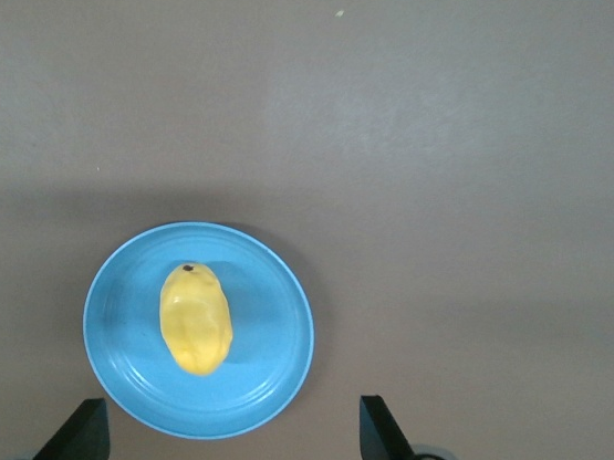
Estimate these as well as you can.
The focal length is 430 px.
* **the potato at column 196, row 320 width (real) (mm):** 53
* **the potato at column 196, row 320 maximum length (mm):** 90
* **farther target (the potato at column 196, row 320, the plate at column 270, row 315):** plate
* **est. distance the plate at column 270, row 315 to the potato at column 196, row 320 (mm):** 78
